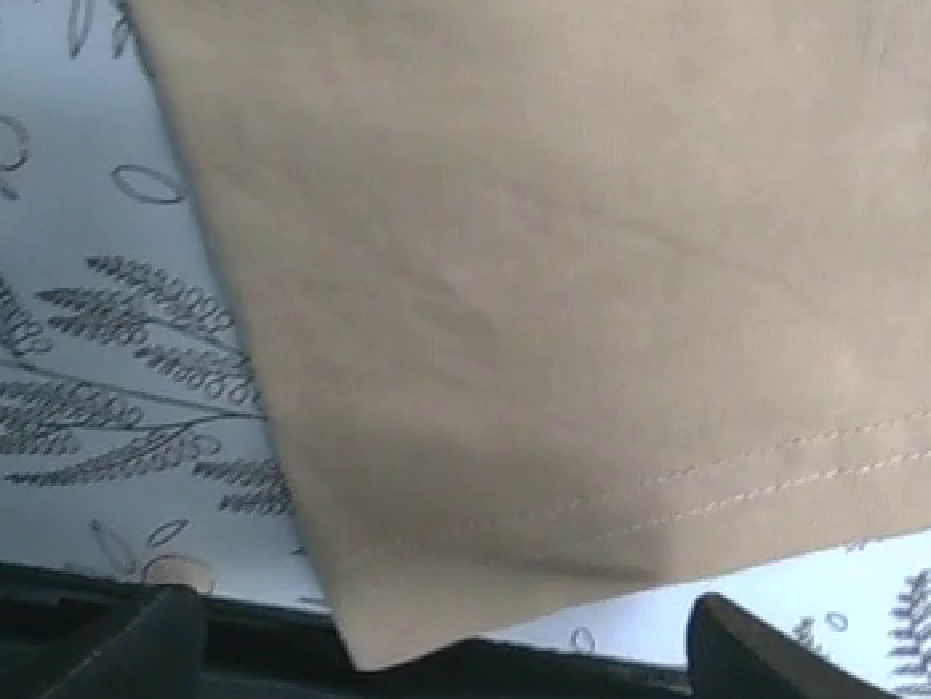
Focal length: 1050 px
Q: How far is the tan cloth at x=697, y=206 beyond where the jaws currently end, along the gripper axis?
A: 1.1 in
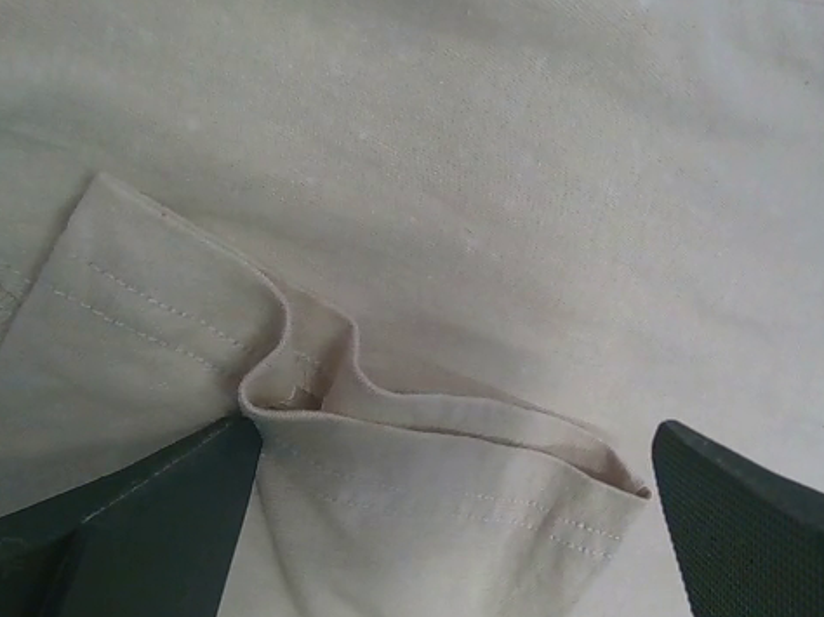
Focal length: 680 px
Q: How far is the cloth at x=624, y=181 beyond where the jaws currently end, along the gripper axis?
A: 2.3 in
